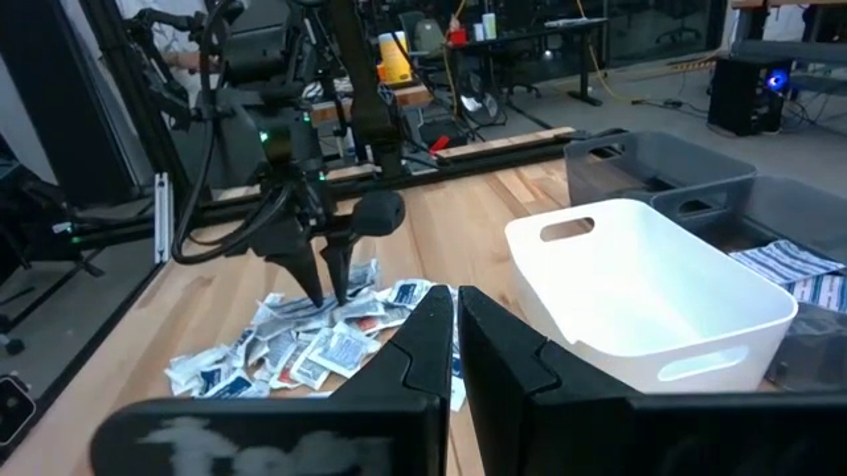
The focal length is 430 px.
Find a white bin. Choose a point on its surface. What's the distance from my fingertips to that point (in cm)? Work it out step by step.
Where the fingertips would meet: at (462, 308), depth ≈ 10.9 cm
White bin: at (642, 299), depth ≈ 40.2 cm
Ahead = object depth - fingertip depth = 40.2 - 10.9 = 29.3 cm
Right of the fingertips ≈ 19.7 cm
Down from the fingertips ≈ 4.2 cm
Distance = sqrt(ahead^2 + right^2 + down^2) = sqrt(29.3^2 + 19.7^2 + 4.2^2) = 35.6 cm
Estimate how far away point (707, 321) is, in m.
0.336
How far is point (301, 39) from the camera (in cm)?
39.0
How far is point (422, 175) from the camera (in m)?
0.764
